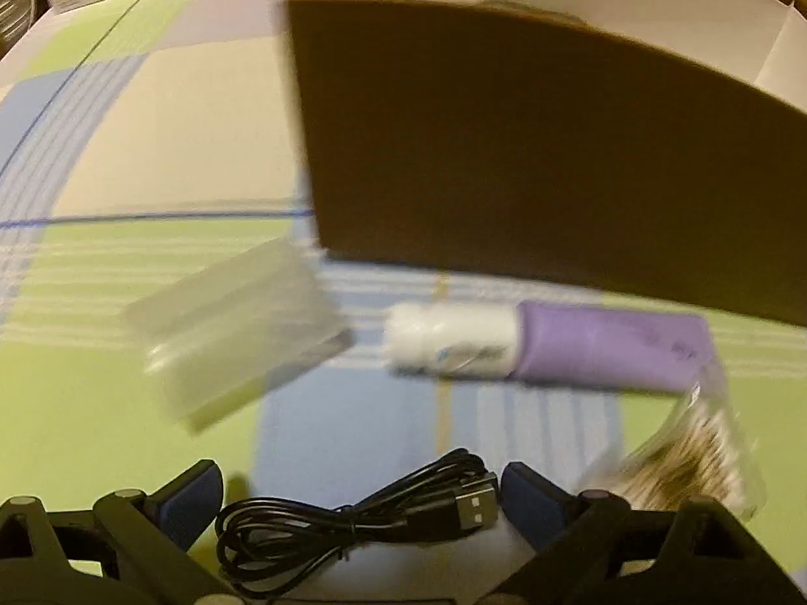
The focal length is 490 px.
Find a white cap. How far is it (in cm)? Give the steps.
Position in the image: (441, 338)
Edge pixels: (384, 337), (519, 341)
Apparent span = √((519 − 384)² + (341 − 337)²) = 135 px
True span ≈ 4.8 cm
Distance = focal length × true span ÷ apparent span = 490 × 4.8 ÷ 135 = 17.4 cm
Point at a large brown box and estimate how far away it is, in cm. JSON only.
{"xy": [629, 115], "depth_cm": 11.5}
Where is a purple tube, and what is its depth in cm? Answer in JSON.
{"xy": [586, 347], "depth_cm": 16.5}
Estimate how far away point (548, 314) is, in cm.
16.6
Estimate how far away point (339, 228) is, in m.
0.189
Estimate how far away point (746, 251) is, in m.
0.153
